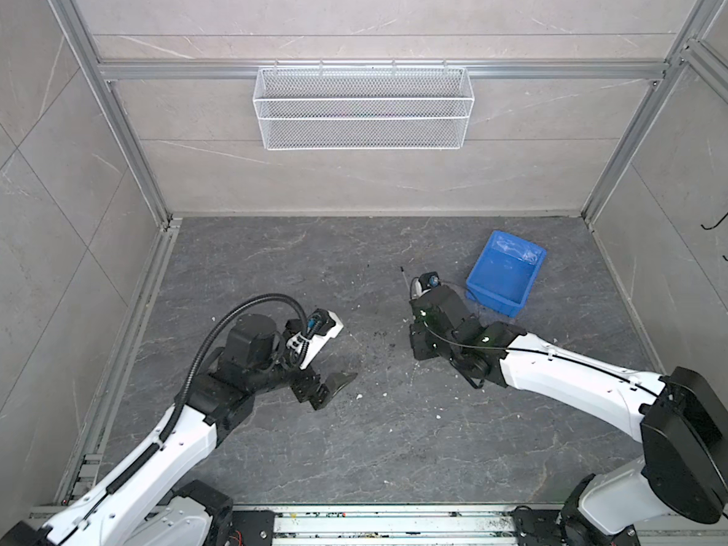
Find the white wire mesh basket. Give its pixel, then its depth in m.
(290, 115), 0.901 m
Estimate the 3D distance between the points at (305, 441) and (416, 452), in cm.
21.1
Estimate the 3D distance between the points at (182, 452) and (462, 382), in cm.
59.0
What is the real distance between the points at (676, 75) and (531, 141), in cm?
30.5
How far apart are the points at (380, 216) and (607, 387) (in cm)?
81.5
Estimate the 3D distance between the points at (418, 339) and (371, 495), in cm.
28.9
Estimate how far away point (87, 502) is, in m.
0.443
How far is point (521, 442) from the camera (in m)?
0.854
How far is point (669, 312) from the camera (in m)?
0.982
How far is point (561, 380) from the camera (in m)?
0.534
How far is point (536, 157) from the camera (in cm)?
113.0
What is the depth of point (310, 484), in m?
0.805
